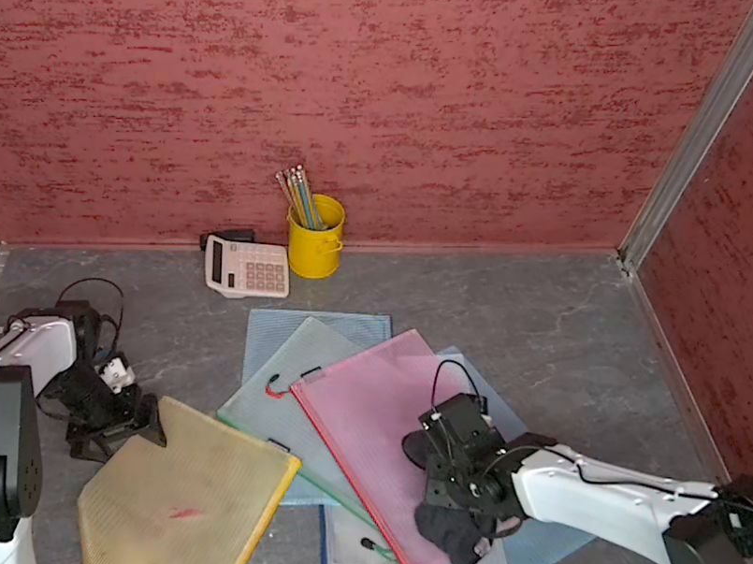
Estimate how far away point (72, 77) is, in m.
0.99
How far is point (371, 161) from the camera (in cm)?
110.6
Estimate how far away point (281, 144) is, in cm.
108.3
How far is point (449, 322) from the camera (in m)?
1.14
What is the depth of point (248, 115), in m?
1.04
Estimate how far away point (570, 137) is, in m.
1.07
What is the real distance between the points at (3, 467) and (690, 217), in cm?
109.2
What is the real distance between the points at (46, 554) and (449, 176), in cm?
83.7
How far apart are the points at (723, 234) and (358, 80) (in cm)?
60.1
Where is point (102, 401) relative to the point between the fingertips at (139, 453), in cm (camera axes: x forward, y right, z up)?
-10.1, -2.6, 8.6
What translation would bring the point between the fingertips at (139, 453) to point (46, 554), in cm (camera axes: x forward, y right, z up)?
-7.5, -10.6, -11.6
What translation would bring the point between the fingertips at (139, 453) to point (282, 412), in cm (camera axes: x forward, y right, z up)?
5.7, 20.3, 4.9
